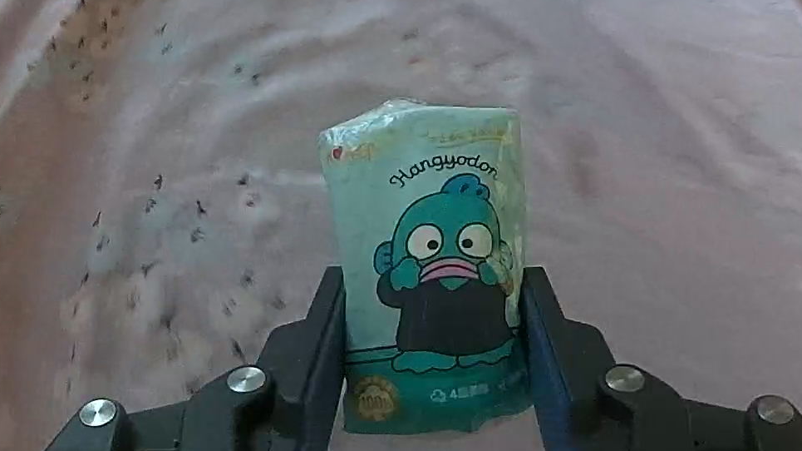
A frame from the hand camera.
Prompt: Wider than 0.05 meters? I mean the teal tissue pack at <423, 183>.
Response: no

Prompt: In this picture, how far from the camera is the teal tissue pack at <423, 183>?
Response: 10.4 centimeters from the camera.

